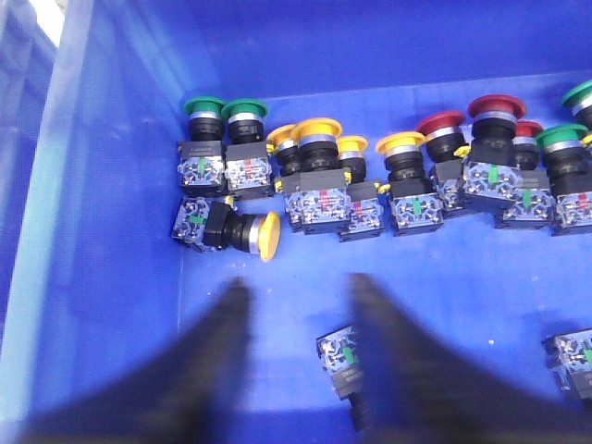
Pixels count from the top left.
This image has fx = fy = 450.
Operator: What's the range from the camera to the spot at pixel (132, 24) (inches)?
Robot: 11.7 inches.
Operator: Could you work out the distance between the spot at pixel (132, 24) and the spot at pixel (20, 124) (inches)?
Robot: 3.7 inches.
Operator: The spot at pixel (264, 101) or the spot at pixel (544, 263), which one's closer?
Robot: The spot at pixel (544, 263).
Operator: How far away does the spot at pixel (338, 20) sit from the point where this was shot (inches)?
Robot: 12.6 inches.
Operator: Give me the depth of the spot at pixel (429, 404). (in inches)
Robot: 2.8 inches.
